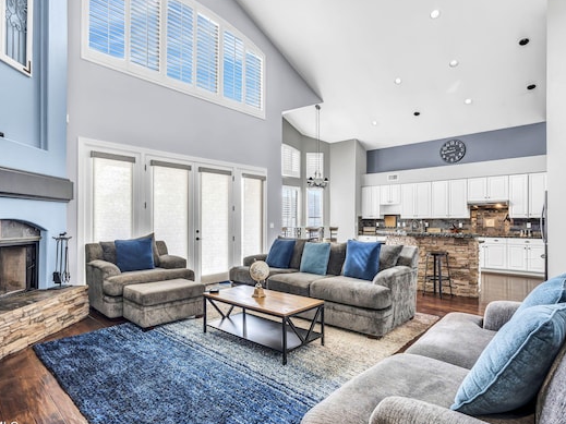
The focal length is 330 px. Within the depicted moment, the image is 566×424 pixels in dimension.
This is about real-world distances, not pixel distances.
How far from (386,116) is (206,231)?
17.2 ft

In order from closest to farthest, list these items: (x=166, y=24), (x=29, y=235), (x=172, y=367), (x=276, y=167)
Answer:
(x=172, y=367), (x=29, y=235), (x=166, y=24), (x=276, y=167)

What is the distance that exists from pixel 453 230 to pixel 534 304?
7008 millimetres

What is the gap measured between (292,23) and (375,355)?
237 inches

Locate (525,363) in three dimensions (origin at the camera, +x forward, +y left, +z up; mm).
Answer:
(1025, -772, -483)

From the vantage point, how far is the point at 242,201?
6.64m

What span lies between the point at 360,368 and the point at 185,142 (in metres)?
4.56

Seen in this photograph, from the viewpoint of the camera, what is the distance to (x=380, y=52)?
6.20 metres

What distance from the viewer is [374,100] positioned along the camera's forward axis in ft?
24.8

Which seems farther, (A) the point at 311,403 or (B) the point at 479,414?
(A) the point at 311,403

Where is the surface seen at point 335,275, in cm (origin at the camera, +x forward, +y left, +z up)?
(421, -68, -82)

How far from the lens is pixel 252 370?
98.8 inches

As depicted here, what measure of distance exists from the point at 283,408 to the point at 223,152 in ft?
16.3

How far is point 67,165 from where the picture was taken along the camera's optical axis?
13.8 feet

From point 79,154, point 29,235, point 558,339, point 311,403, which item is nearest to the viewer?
point 558,339

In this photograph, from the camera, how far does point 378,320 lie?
3.12m

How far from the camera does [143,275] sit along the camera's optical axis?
13.2 ft

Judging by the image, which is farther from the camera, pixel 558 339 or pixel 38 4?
pixel 38 4

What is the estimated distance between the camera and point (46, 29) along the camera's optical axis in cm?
358

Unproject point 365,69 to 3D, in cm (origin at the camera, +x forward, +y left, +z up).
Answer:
(668, -169, 290)

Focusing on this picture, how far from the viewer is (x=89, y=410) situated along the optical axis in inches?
78.4

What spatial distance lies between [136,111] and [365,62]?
438 cm
